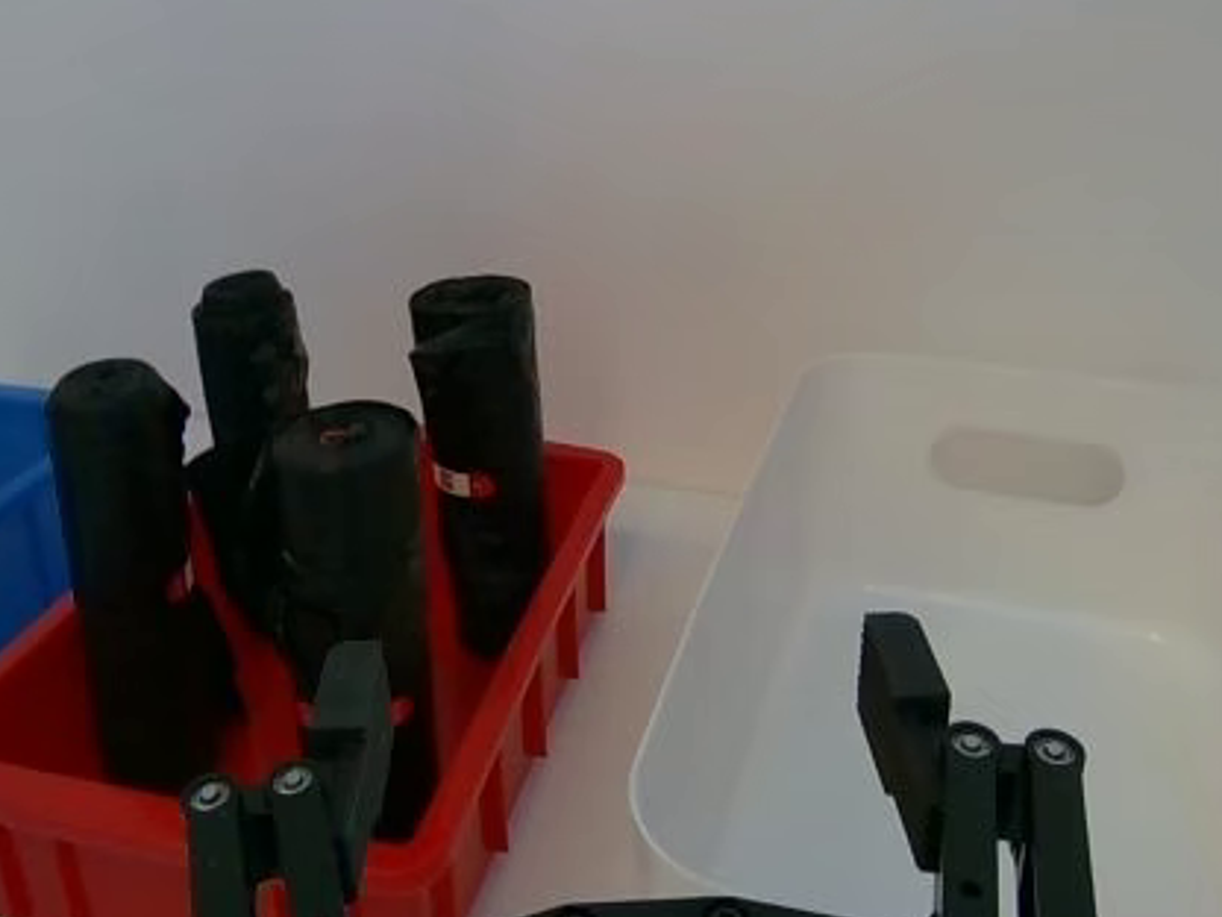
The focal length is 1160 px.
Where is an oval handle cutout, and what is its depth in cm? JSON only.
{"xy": [991, 462], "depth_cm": 49.3}
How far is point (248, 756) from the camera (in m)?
0.437
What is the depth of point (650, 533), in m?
0.583
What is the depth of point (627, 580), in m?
0.544
